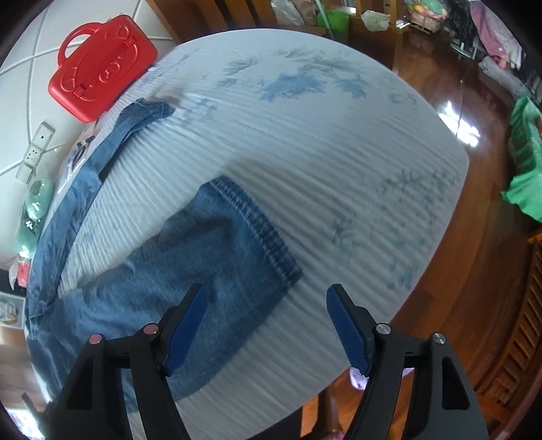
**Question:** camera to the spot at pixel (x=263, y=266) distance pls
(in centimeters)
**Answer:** roughly 14.7 centimeters

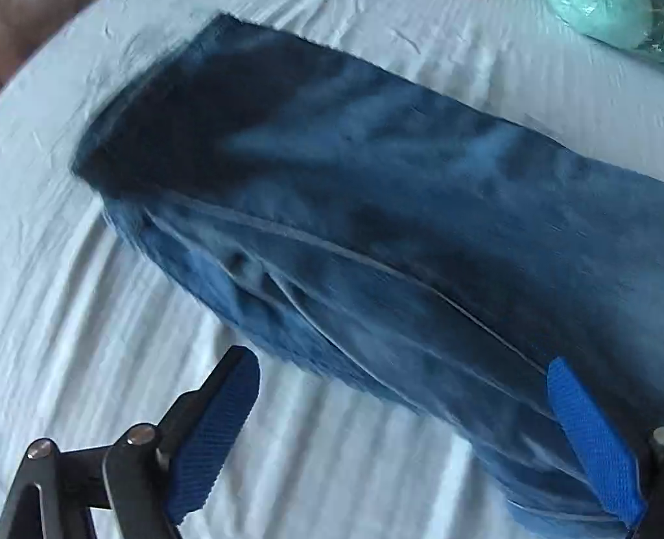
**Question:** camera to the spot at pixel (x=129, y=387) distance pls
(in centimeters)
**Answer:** roughly 19.8 centimeters

